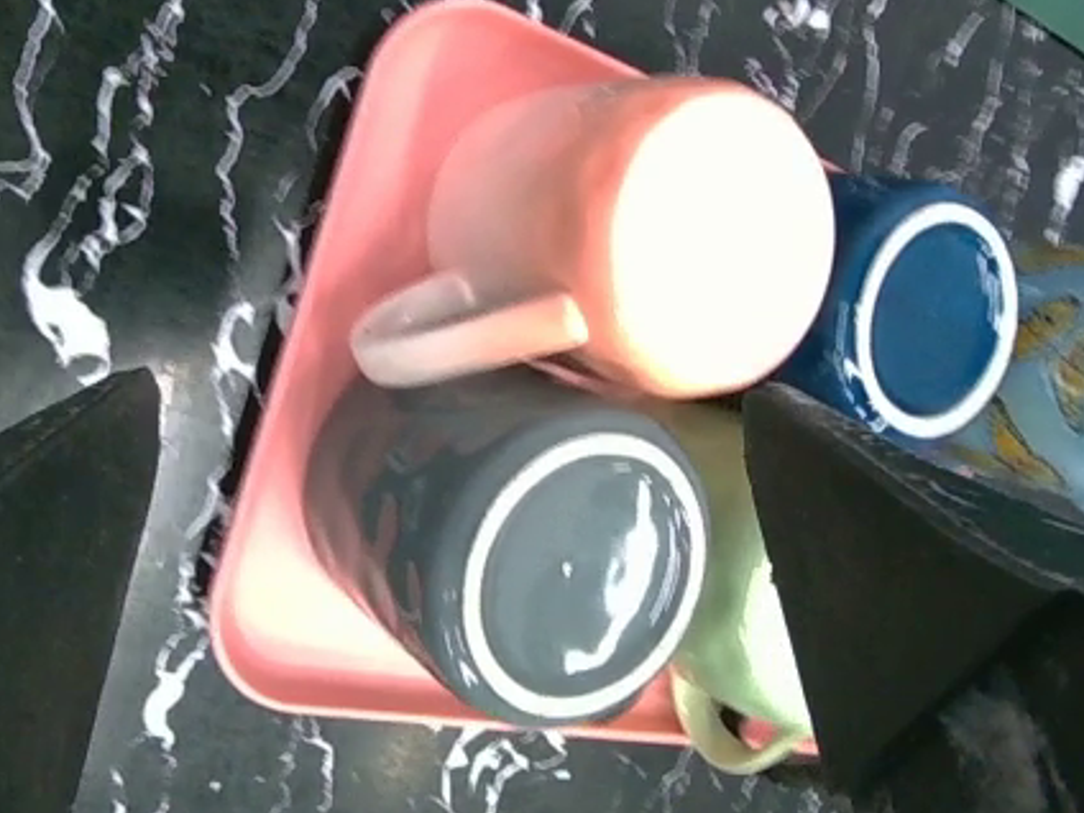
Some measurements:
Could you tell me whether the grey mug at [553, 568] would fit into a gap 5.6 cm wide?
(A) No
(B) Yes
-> A
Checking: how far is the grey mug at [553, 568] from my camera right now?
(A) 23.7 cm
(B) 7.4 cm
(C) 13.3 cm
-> A
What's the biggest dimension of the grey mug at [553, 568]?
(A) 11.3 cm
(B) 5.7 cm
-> A
